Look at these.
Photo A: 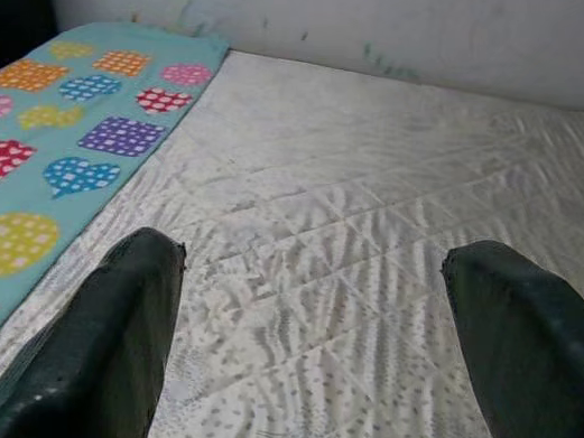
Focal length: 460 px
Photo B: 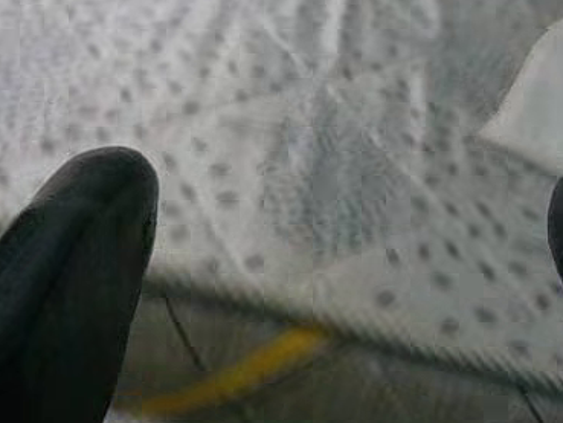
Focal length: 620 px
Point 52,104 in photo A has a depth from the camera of 904 mm.
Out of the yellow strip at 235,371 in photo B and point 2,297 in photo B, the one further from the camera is the yellow strip at 235,371 in photo B.
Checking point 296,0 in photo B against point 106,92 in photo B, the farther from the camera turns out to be point 296,0 in photo B.
